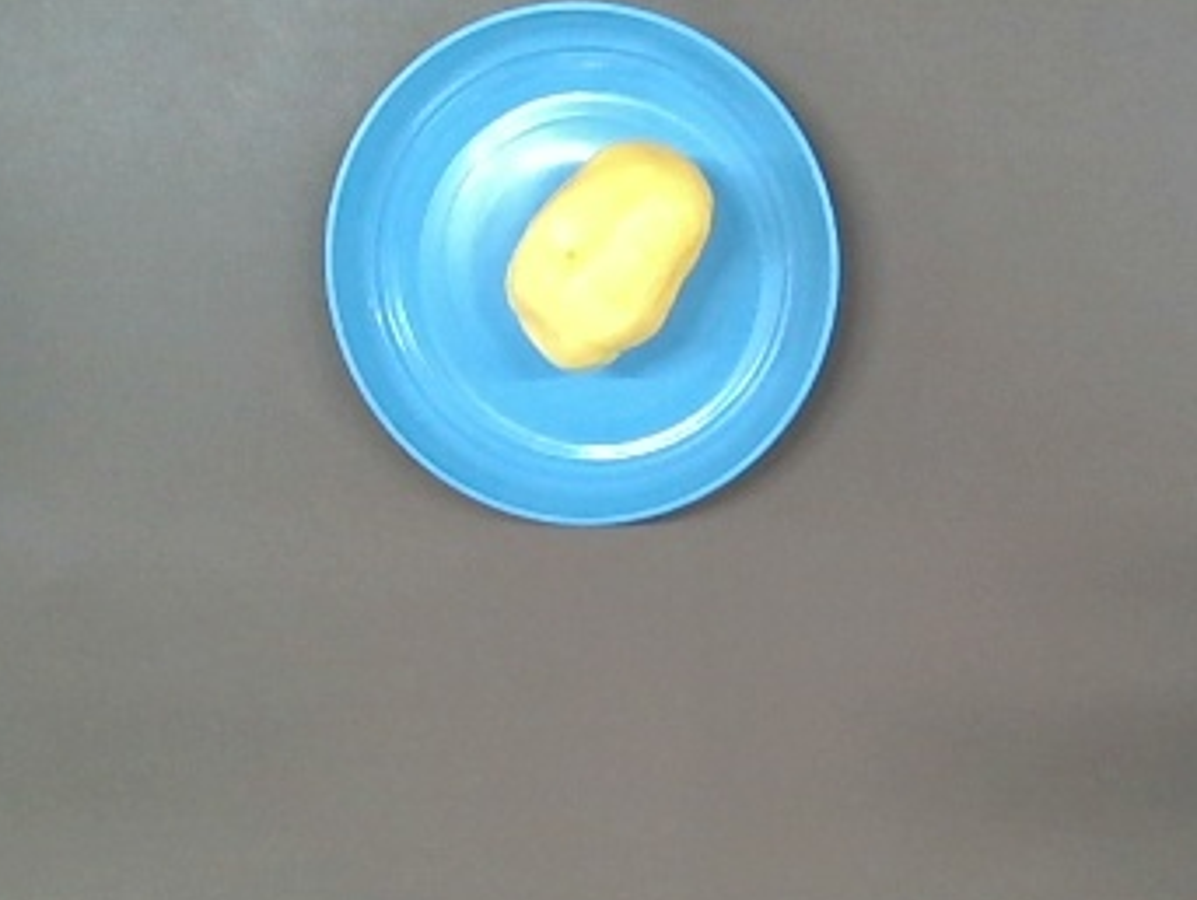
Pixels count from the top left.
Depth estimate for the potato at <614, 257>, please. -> 491mm
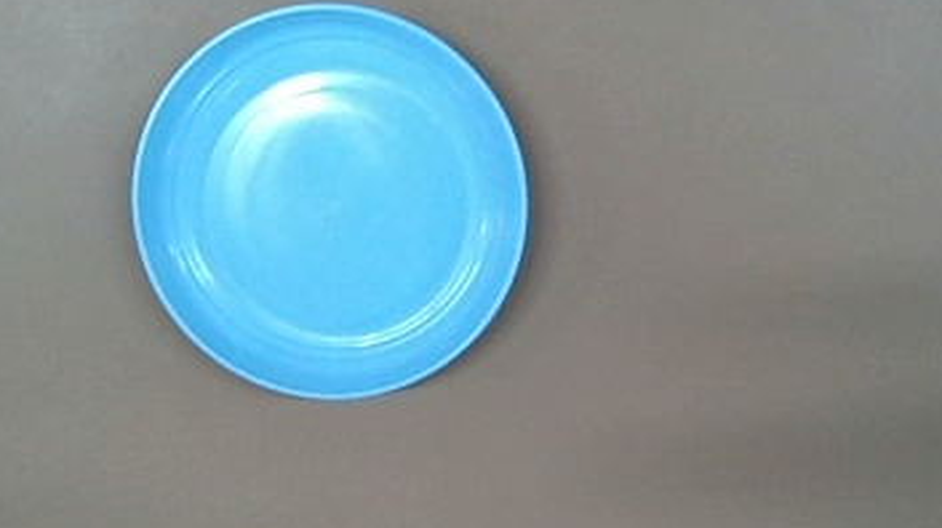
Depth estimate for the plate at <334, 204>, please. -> 536mm
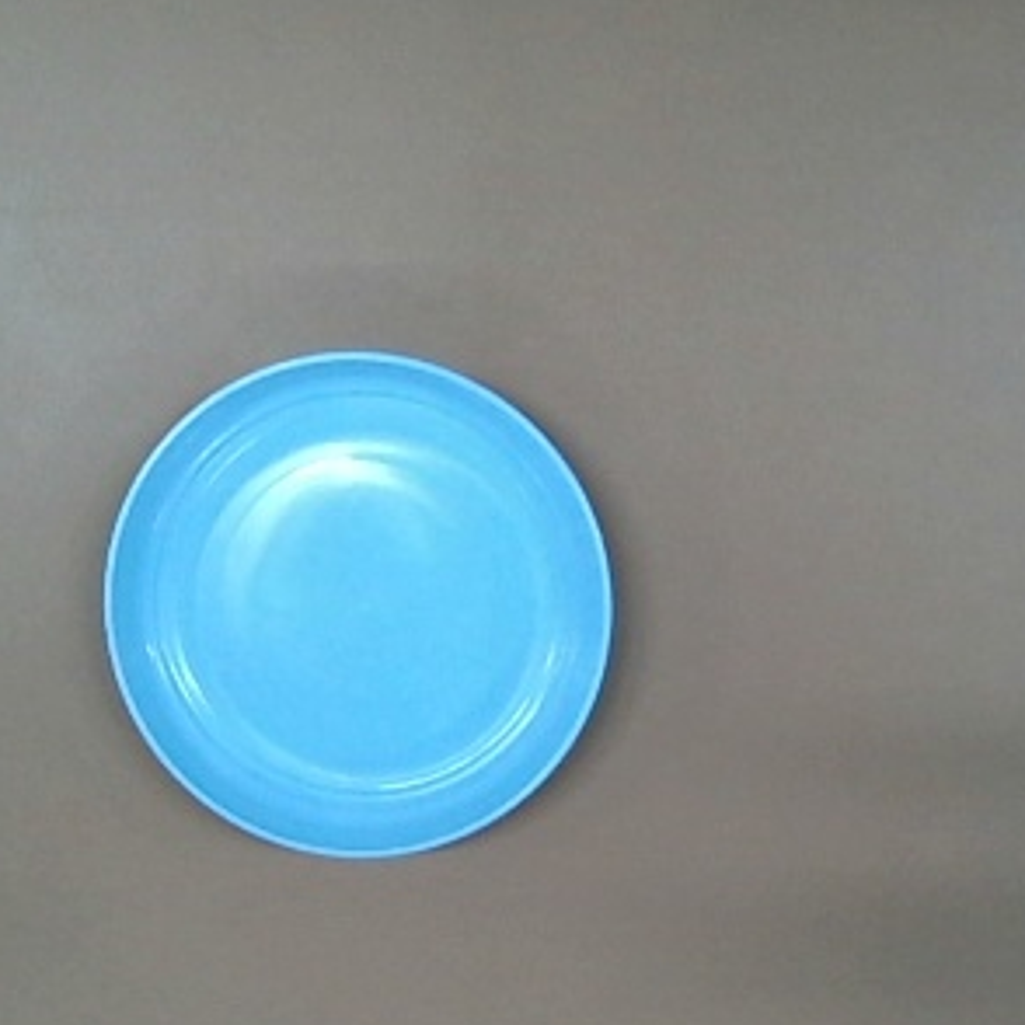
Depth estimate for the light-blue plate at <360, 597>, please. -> 545mm
